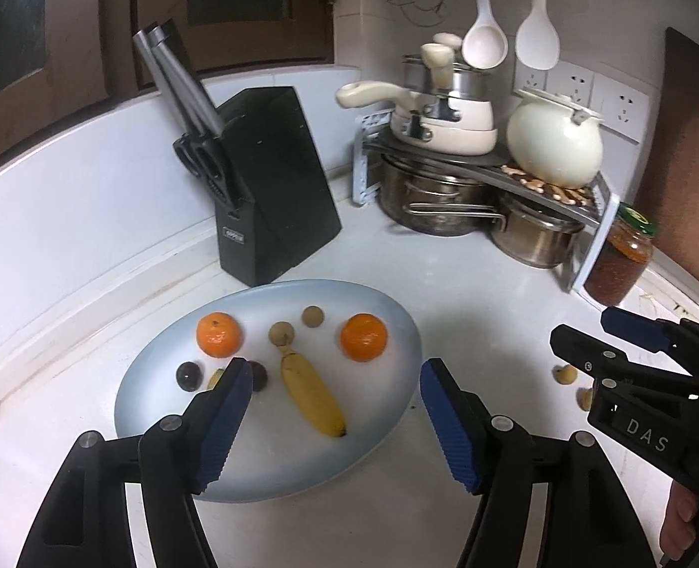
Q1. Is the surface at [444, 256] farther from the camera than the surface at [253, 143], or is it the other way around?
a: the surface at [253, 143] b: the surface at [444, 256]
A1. b

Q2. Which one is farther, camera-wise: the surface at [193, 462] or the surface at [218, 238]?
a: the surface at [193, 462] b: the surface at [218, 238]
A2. b

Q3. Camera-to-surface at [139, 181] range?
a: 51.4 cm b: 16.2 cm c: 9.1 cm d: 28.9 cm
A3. d

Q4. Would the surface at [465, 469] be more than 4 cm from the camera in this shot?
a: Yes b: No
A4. a

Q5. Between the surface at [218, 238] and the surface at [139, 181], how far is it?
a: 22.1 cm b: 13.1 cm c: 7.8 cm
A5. b

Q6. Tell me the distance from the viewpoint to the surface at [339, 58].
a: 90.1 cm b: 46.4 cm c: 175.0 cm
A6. b

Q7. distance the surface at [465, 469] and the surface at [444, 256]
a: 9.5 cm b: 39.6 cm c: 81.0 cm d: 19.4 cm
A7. b

